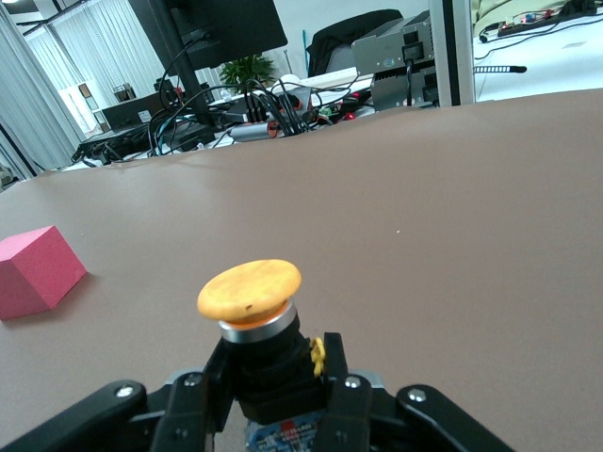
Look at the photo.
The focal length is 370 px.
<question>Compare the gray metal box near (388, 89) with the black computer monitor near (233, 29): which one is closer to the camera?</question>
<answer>the gray metal box</answer>
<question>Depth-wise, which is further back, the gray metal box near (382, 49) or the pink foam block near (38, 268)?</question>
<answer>the gray metal box</answer>
